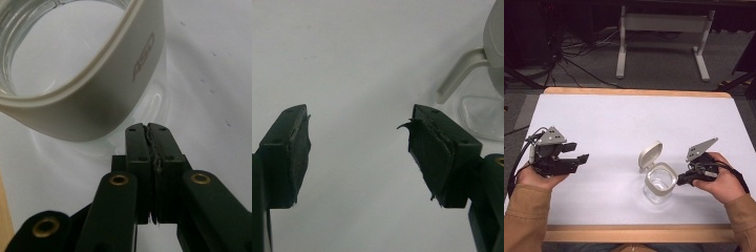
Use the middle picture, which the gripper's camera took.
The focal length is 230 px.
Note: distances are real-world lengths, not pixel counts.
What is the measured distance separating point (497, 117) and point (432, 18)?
0.737 ft

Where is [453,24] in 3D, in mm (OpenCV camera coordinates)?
(134, -184, 437)

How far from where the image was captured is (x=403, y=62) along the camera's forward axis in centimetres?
35.0

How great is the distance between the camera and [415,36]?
0.40m

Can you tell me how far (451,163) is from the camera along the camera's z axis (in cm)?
8.2

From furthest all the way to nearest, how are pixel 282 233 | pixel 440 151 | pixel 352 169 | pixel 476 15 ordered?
pixel 476 15
pixel 352 169
pixel 282 233
pixel 440 151

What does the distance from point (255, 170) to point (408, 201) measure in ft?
0.63

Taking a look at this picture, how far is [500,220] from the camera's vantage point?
0.06 metres

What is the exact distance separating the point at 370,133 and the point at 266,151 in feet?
0.65

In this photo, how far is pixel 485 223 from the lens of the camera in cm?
7.5

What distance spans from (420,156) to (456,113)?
0.22 m

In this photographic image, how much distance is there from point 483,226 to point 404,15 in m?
0.42

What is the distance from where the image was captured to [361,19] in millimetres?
396

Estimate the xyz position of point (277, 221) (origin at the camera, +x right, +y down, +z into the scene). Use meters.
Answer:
(-0.090, 0.087, 0.194)

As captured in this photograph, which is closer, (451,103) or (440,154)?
(440,154)

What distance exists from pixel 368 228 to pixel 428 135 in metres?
0.15

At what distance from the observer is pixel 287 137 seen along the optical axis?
0.252 ft

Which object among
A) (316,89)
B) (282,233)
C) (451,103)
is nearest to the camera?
(282,233)

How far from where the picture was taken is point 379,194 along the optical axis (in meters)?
0.23

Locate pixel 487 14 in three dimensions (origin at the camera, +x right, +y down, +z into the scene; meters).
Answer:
(0.211, -0.219, 0.481)

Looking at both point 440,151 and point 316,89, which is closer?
point 440,151

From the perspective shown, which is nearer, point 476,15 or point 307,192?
point 307,192

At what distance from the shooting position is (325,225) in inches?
7.98
